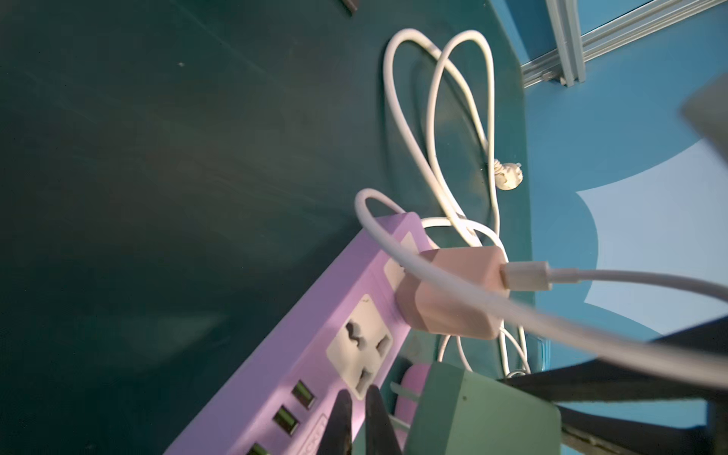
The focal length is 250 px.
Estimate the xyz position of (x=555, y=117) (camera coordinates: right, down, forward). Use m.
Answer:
(0.400, -0.247, 0.517)

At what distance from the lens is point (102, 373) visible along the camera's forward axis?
0.08 metres

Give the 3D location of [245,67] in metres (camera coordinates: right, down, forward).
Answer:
(-0.051, -0.076, 0.114)

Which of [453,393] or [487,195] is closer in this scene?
[453,393]

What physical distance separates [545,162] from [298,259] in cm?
60.0

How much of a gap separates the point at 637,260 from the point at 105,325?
684 millimetres

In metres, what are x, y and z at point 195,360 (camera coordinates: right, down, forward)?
(-0.061, 0.039, 0.096)

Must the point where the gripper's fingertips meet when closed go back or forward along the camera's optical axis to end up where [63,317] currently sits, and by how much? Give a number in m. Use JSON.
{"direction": "back", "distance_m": 0.021}

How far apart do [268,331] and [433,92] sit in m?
0.21

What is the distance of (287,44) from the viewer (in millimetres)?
130

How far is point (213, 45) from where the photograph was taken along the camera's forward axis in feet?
0.34

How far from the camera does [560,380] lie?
0.301 ft

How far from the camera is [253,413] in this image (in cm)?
8.4

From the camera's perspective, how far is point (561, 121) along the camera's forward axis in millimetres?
512

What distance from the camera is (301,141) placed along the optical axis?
0.435ft

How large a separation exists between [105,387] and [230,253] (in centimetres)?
5.3

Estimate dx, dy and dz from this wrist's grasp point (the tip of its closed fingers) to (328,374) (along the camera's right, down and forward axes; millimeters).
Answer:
(-12, -3, 7)

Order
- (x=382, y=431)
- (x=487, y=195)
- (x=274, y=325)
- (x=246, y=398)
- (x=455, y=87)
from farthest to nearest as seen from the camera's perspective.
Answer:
(x=487, y=195) > (x=455, y=87) > (x=274, y=325) > (x=246, y=398) > (x=382, y=431)

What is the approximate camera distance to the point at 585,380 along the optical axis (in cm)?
8.6

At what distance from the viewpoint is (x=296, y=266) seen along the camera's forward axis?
12.6 centimetres

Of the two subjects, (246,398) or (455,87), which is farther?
(455,87)

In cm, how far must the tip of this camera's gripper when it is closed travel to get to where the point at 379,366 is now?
2.9

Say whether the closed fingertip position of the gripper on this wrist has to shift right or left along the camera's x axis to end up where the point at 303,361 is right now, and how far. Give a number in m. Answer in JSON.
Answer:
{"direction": "left", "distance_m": 0.021}

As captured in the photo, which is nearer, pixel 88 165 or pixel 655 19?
pixel 88 165

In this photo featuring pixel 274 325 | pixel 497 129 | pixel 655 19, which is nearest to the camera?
pixel 274 325

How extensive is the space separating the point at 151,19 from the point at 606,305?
691mm

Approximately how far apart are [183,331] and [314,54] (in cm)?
14.3
